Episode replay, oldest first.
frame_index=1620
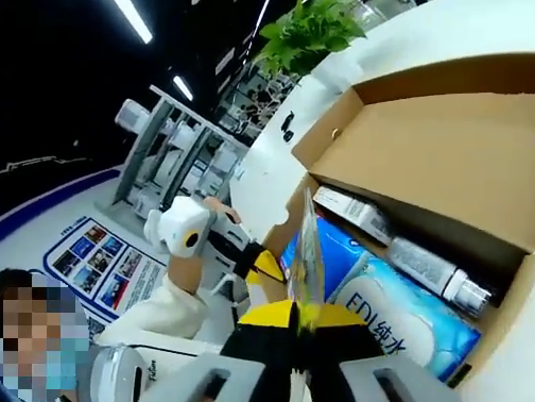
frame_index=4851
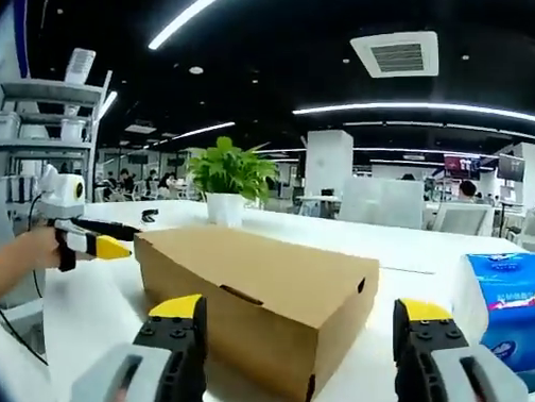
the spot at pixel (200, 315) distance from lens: 93 mm
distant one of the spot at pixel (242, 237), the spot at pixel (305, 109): The spot at pixel (305, 109)
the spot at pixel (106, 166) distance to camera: 4854 mm
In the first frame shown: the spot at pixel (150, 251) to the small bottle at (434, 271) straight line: 2506 mm
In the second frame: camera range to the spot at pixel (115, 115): 4152 mm
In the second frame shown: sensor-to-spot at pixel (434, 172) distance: 4325 mm
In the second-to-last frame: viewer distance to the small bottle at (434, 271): 137 mm
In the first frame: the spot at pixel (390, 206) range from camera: 173 mm
